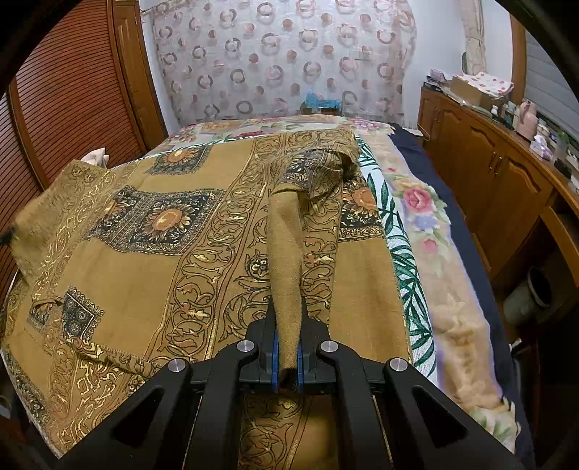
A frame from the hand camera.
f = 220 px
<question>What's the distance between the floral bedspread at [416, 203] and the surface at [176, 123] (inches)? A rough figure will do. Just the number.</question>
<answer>90</answer>
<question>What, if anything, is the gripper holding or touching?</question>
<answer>The gripper is holding a fold of brown patterned cloth.</answer>
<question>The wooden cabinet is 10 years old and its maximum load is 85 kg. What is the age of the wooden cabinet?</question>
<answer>The wooden cabinet is 10 years old.</answer>
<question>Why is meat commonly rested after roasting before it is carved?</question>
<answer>Resting helps the meat retain its juices when it is carved.</answer>
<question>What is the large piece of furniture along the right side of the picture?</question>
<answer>It is a wooden cabinet with various items on top.</answer>
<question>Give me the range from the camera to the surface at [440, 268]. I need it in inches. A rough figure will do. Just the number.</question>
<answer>18</answer>
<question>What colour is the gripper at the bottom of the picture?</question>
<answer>The gripper is black.</answer>
